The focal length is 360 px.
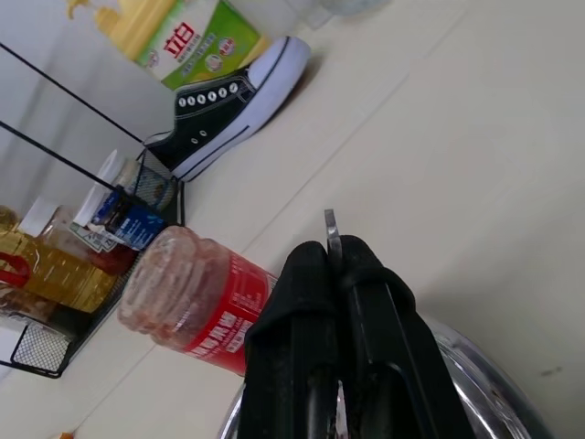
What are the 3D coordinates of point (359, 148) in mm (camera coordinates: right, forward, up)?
(51, 255, 50)

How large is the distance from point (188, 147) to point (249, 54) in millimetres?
155

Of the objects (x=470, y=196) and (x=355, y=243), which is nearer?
(x=355, y=243)

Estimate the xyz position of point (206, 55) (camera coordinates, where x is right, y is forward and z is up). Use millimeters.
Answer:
(-111, 483, 222)

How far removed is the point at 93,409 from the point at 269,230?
0.876 ft

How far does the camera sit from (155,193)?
526 millimetres

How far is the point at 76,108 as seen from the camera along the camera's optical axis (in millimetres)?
572

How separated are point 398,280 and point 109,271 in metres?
0.541

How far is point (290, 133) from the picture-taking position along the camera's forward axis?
0.360 m

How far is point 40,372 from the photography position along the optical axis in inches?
19.24

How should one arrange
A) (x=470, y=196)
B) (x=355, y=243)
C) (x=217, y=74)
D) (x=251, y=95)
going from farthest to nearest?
(x=217, y=74)
(x=251, y=95)
(x=470, y=196)
(x=355, y=243)

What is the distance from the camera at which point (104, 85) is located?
0.566 m

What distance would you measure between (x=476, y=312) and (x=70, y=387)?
500 mm

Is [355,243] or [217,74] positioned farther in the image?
[217,74]

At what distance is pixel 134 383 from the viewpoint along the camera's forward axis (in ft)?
1.055

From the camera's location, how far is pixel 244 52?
49.3 cm

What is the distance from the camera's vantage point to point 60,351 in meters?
0.526

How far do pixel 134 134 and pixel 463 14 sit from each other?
52.7 cm

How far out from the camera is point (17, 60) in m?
0.522

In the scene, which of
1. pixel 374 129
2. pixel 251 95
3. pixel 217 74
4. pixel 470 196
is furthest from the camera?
pixel 217 74

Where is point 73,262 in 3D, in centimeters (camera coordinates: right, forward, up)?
(-31.2, 51.8, -6.3)

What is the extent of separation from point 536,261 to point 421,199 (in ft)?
0.216

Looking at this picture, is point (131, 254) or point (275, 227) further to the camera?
point (131, 254)
